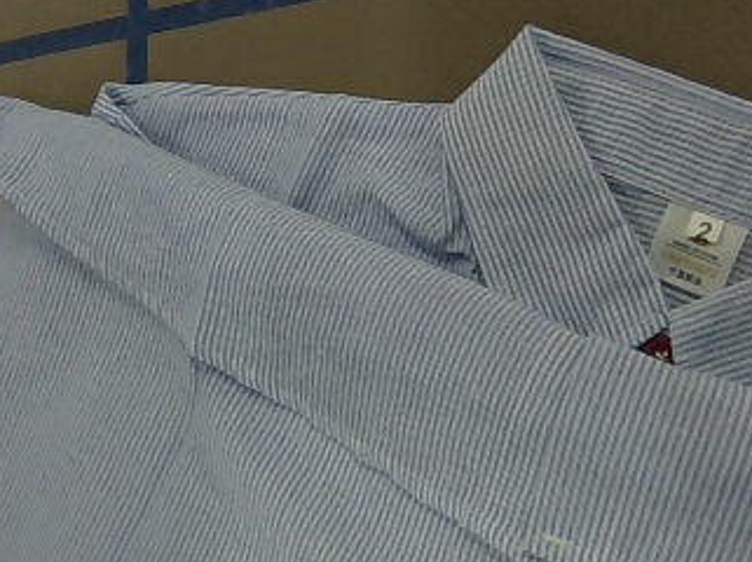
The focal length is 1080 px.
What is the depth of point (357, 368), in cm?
36.3
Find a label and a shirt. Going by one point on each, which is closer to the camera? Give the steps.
Label: at (696, 244), depth: about 32.5 cm
Shirt: at (268, 546), depth: about 37.4 cm
Compare the depths: 32.5 < 37.4
Closer to the camera: label
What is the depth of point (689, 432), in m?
0.304
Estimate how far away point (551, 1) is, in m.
0.361
